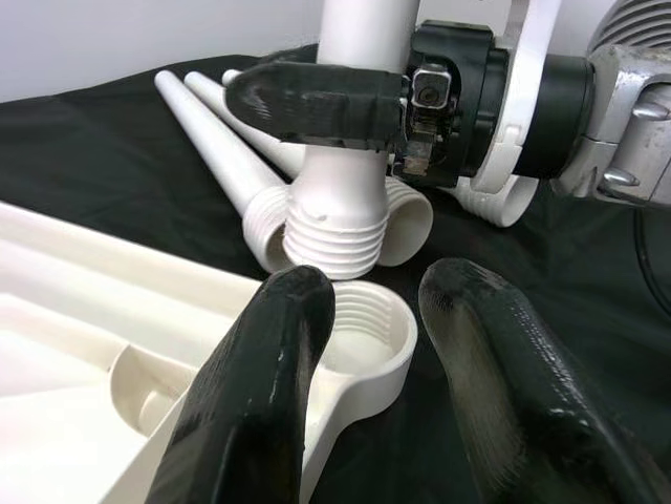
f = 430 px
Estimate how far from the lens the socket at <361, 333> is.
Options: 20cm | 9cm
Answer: 20cm
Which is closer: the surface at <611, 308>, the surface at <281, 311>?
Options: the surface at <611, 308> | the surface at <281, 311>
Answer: the surface at <281, 311>
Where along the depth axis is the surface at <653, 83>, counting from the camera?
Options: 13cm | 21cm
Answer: 13cm
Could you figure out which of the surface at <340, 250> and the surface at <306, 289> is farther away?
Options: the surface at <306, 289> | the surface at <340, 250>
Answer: the surface at <340, 250>
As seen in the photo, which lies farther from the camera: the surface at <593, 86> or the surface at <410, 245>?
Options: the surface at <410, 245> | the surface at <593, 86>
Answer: the surface at <410, 245>
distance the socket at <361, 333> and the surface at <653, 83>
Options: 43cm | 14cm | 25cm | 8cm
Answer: 14cm
